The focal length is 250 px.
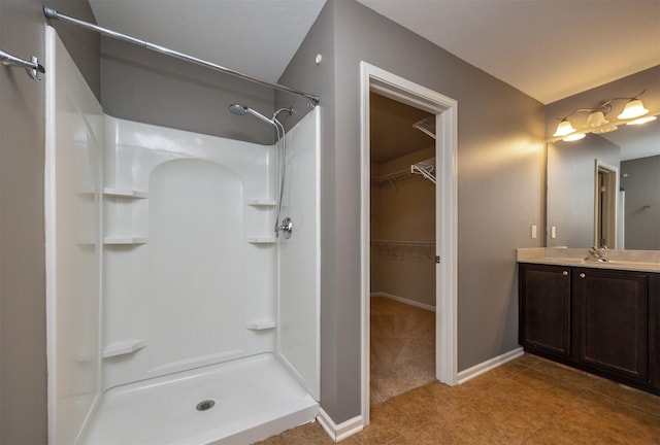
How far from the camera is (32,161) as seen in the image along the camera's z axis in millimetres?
926

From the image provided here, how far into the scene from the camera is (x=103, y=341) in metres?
1.66

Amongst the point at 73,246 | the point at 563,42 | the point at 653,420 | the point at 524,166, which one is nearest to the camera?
the point at 73,246

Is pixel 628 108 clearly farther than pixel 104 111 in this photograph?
Yes

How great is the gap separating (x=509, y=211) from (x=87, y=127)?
10.1ft

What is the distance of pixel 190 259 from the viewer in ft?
6.56

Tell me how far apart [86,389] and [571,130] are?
411 centimetres

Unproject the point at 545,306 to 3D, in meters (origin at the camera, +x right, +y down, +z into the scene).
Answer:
(1.85, 0.72, 2.19)

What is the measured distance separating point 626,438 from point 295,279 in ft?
6.67

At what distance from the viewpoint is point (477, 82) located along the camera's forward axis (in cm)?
204

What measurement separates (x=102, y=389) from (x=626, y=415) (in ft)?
10.6

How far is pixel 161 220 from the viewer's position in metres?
1.91

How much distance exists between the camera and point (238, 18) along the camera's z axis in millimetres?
1585

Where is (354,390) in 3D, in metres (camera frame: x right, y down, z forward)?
(0.13, 0.94, 1.42)

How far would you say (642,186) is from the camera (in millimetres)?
2033

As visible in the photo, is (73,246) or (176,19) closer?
(73,246)

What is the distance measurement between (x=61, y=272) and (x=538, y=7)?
2.82 meters

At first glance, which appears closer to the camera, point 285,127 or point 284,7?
point 284,7

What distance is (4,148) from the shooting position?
784 mm

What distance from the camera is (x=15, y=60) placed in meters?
0.77

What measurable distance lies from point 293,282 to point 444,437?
1.25 meters

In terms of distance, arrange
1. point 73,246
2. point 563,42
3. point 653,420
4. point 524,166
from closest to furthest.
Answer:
point 73,246
point 653,420
point 563,42
point 524,166

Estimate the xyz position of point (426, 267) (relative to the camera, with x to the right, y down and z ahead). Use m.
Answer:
(1.49, 0.69, 3.93)
